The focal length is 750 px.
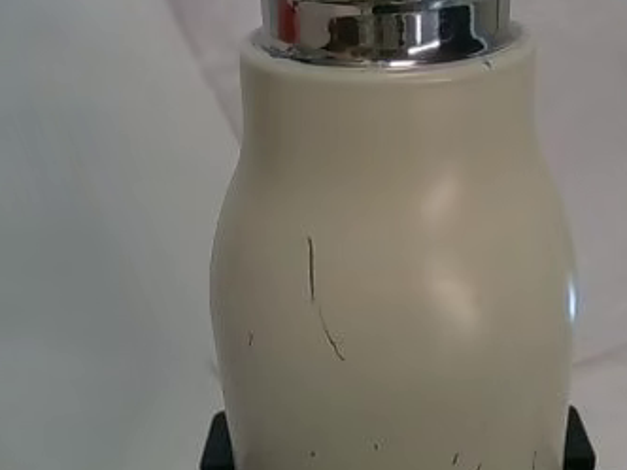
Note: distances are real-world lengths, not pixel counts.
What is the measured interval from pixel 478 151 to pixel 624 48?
1.546 feet

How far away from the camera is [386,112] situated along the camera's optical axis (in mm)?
109

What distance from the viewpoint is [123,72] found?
1.572ft

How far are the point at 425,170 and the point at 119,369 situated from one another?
0.268 m

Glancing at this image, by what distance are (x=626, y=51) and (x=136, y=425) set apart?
417 millimetres

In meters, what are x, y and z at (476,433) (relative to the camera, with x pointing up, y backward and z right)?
(-0.034, -0.129, 0.028)

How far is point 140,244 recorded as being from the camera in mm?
408

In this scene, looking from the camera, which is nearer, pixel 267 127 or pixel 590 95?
pixel 267 127

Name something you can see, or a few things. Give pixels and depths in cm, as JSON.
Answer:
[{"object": "thermos", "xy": [397, 295], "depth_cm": 11.7}]

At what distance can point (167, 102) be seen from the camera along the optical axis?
0.509 meters

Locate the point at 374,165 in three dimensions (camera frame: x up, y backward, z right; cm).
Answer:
(1.1, -11.2, 0.9)

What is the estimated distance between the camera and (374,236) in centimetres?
11.5

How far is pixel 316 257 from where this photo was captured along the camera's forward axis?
0.119 m

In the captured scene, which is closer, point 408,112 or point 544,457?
point 408,112

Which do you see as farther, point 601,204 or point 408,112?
point 601,204

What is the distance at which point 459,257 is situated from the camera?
0.383 ft

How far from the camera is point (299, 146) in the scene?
116 millimetres

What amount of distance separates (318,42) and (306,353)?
0.051m
